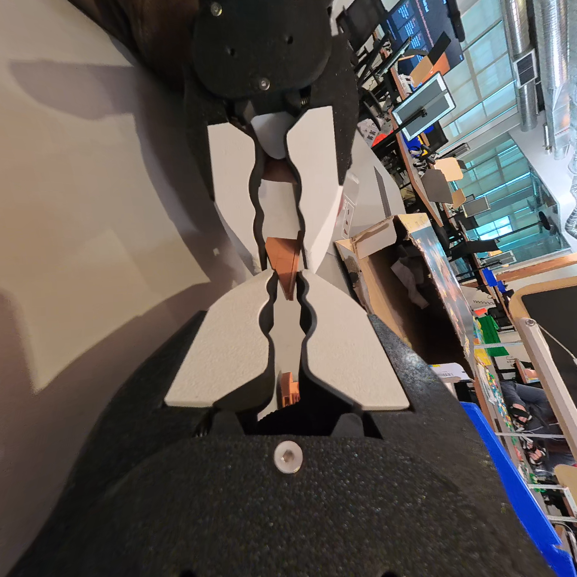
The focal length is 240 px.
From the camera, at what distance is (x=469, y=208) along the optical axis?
147.50 inches

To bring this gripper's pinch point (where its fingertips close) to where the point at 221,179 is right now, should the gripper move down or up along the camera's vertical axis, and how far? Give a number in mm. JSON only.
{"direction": "up", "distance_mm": 54}

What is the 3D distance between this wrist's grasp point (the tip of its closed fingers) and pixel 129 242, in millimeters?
100

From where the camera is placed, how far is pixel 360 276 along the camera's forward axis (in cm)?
31.7

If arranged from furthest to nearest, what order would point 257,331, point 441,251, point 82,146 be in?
point 441,251, point 82,146, point 257,331

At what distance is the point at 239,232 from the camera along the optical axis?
14.2cm

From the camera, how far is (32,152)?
0.13 metres

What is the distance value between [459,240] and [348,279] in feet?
15.41

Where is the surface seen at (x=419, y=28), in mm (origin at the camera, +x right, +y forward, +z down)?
(2340, 4328, -4650)

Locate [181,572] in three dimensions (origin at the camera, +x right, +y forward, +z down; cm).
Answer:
(-1.6, 3.6, 4.3)

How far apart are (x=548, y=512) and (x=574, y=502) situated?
0.48 m

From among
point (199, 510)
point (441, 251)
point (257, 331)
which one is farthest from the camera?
point (441, 251)

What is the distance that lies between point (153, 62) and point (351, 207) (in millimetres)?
287

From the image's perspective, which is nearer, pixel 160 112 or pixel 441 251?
pixel 160 112

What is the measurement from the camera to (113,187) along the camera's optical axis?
154mm

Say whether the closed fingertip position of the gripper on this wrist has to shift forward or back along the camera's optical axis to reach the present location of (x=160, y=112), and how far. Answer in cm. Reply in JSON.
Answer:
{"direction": "forward", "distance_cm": 5.7}

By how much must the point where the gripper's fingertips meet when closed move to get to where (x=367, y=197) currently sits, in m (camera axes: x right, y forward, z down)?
(0.176, 0.392, -0.192)

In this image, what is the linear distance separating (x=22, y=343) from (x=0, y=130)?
11.0cm

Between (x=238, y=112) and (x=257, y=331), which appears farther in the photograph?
(x=238, y=112)

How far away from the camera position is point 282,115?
14.6cm

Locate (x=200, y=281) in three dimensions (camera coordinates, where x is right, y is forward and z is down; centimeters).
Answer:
(-6.4, 17.6, -0.5)

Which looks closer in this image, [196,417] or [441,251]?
[196,417]

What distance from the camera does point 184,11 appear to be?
0.17 meters

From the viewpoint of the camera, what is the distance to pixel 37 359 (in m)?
0.11

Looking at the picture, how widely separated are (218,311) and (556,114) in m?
7.83

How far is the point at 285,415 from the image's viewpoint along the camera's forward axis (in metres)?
0.18

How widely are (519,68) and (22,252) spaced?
8267mm
